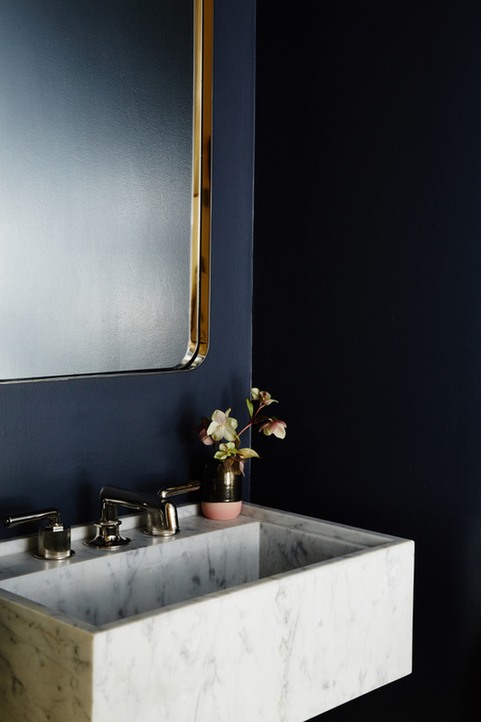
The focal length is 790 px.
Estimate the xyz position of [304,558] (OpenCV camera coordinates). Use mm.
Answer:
(124, 380, 1523)

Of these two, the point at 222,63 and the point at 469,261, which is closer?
the point at 469,261

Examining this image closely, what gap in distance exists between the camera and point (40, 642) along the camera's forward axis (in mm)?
1045

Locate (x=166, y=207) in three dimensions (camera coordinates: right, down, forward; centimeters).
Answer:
(-15, -31, 160)

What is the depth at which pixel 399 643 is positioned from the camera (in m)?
1.38

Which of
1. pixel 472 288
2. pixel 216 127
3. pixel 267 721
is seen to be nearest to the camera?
pixel 267 721

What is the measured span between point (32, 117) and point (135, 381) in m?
0.53

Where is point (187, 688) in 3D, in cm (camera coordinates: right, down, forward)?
(-7, 44, 107)

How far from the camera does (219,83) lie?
1.72 metres

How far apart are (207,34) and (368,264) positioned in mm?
584

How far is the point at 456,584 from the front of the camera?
1.46 metres

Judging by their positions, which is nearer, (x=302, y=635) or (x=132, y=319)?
(x=302, y=635)

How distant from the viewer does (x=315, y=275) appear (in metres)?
1.70

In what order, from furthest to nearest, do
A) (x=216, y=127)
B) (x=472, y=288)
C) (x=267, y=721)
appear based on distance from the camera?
(x=216, y=127)
(x=472, y=288)
(x=267, y=721)

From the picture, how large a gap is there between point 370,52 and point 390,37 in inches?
2.0

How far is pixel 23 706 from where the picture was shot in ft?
3.58

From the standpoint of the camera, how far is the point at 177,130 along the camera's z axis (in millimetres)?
1611

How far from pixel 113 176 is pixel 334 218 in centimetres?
47

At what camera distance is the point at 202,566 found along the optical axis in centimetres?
150

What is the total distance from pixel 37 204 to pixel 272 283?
60 cm

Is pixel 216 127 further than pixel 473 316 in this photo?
Yes

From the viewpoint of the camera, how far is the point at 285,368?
1766 mm

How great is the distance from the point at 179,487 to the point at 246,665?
412mm
